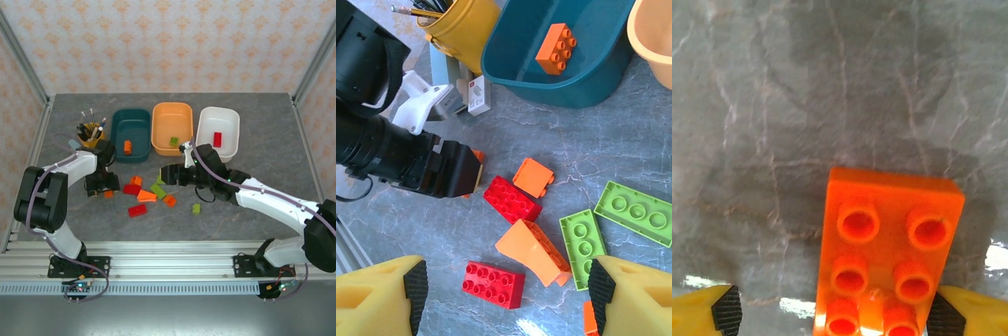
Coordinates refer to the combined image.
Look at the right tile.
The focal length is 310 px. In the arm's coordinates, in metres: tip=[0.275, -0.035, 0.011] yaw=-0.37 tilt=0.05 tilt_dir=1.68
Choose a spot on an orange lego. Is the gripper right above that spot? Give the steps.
Orange lego: at (884, 272)
Where the gripper would land: (833, 299)
Error right in the picture ≈ 0.013 m
Error up in the picture ≈ 0.018 m
Picture right, in the arm's axes = (cos(yaw), sin(yaw)) = (cos(-0.37), sin(-0.37)) = (0.932, -0.362)
Picture up, in the arm's axes = (-sin(yaw), cos(yaw)) = (0.362, 0.932)
Move = error right · picture right + error up · picture up = 0.013 · (0.932, -0.362) + 0.018 · (0.362, 0.932) = (0.019, 0.012) m
Goal = tip + move = (0.275, -0.035) + (0.019, 0.012) = (0.294, -0.023) m
Length of the move = √(0.019² + 0.012²) = 0.022 m
Lined up (within 0.02 m)? 0.022 ≥ 0.02, so no
